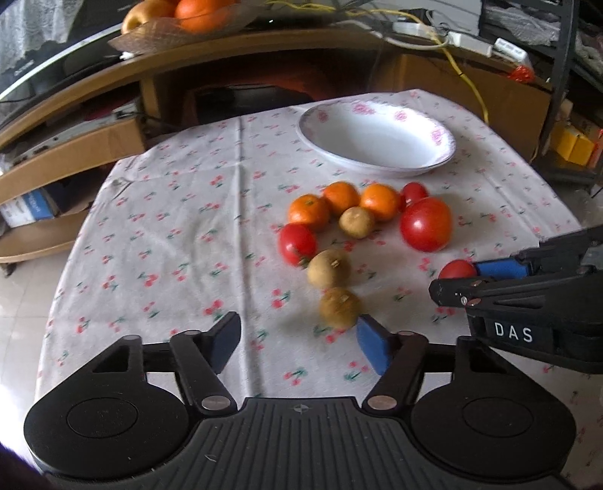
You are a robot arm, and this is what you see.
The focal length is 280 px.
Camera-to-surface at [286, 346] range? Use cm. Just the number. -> 16.4
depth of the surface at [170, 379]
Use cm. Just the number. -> 14.4
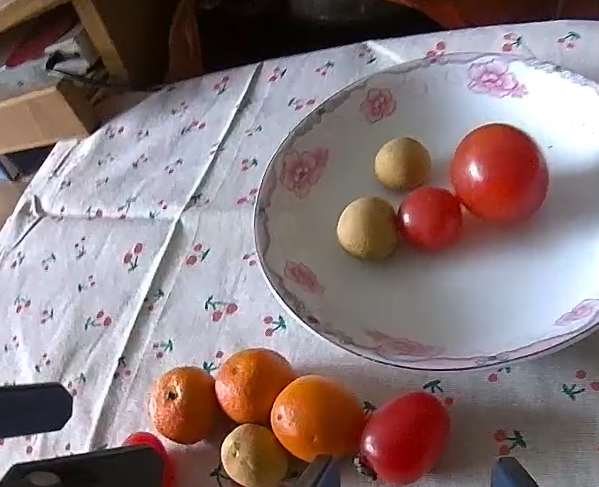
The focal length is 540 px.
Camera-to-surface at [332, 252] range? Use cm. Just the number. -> 24.3
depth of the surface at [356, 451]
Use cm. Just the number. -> 18.2
